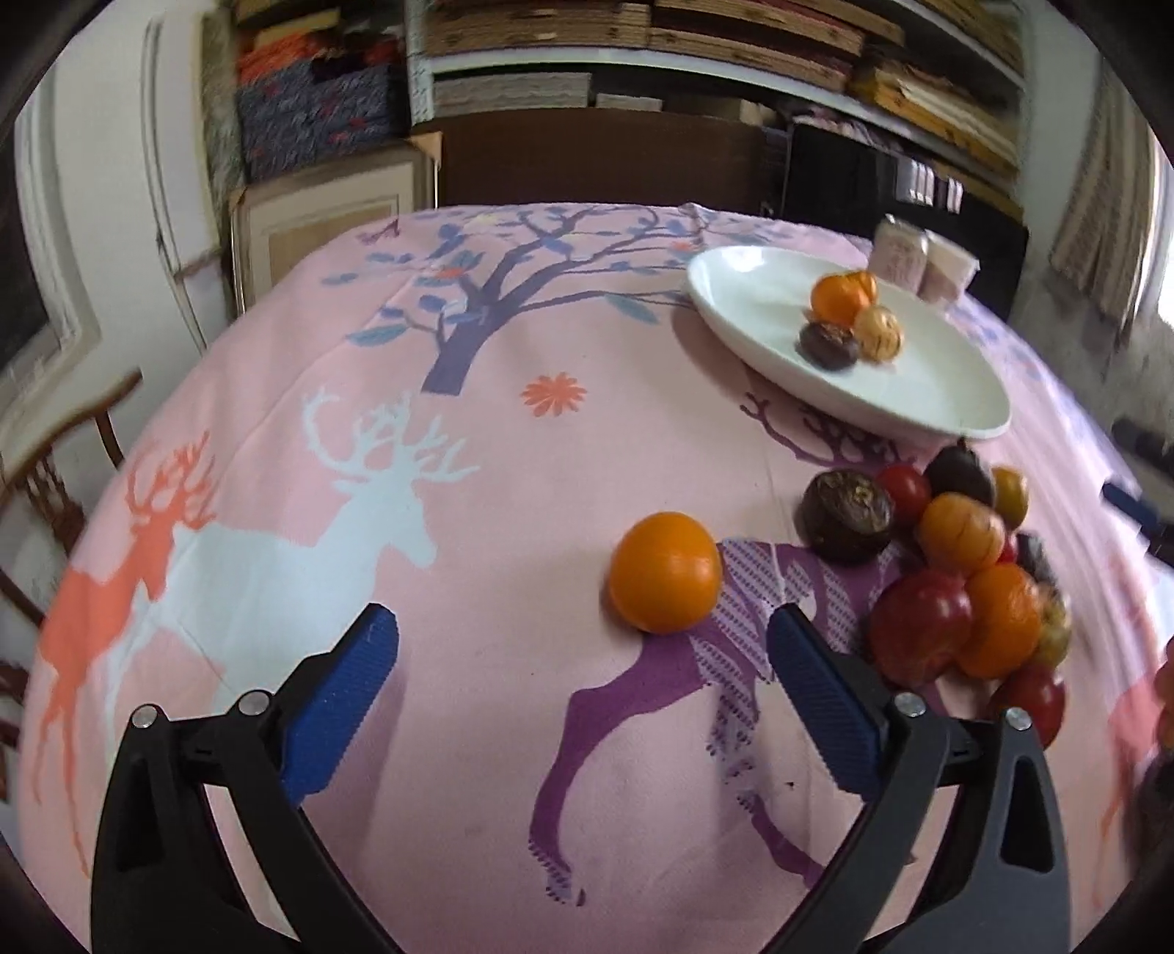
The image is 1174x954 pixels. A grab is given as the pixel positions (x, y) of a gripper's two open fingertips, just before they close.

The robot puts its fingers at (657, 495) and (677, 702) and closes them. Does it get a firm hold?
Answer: Yes

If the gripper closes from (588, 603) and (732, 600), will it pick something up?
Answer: Yes

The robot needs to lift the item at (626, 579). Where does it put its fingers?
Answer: [[580, 557], [743, 614]]

